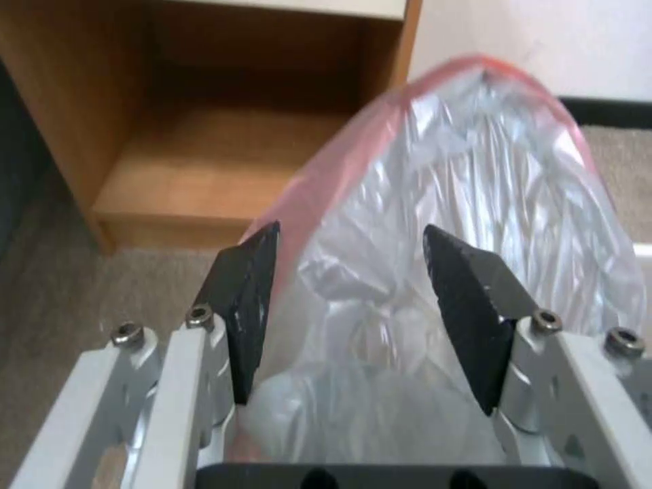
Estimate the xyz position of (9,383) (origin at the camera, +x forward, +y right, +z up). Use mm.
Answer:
(385, -372, -124)

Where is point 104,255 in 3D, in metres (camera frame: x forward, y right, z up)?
(0.480, -0.323, -0.013)

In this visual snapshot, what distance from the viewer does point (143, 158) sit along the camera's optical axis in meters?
0.485

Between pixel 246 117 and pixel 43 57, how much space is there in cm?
26.3

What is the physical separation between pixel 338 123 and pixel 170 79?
311mm

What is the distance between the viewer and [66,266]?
46.3cm

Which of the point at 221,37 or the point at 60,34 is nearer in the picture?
the point at 60,34

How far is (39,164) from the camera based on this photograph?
517 millimetres

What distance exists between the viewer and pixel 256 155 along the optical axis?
503 millimetres

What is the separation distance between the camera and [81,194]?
421 millimetres

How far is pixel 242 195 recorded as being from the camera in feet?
1.520

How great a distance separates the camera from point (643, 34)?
61.1 cm

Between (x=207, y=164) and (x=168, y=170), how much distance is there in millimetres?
56

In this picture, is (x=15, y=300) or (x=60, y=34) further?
(x=15, y=300)

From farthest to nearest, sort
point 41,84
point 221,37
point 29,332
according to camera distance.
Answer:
point 221,37 → point 29,332 → point 41,84

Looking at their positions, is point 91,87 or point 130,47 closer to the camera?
point 91,87

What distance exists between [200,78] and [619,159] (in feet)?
2.825

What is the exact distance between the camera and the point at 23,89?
0.330 m

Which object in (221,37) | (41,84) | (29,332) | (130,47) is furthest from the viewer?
(221,37)

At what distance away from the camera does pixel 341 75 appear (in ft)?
2.053

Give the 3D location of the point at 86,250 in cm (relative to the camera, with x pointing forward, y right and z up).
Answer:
(47.9, -35.0, -0.8)

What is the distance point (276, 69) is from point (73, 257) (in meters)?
0.409

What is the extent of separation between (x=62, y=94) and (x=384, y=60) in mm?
371
